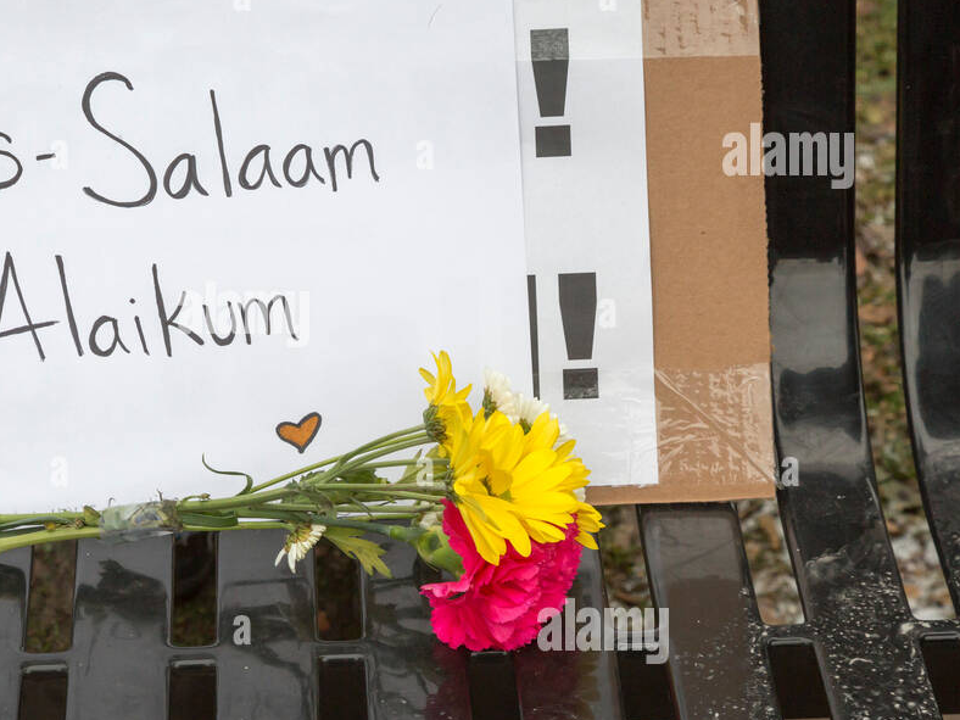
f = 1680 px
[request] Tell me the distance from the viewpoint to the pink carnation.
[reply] ~56.8 centimeters
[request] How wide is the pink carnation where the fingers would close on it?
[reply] ~5.4 centimeters
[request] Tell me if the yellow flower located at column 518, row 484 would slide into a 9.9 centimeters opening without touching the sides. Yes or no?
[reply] yes
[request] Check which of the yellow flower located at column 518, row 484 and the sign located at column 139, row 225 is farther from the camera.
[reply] the sign
